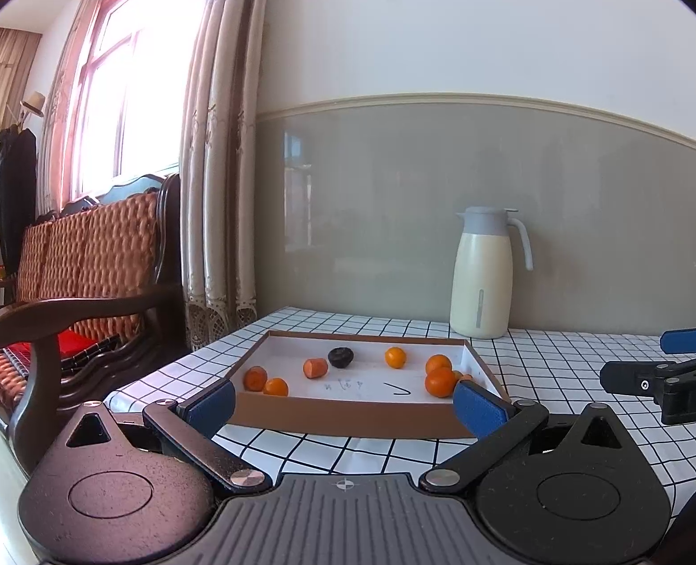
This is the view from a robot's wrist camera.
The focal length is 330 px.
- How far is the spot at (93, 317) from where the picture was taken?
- 57.8 centimeters
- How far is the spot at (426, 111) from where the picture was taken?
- 73.5 centimeters
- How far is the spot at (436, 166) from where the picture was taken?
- 75.0 centimeters
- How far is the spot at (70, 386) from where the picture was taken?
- 55.5 centimeters
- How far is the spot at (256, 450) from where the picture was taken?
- 30.3 centimeters
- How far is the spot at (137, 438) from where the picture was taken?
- 7.7 centimeters
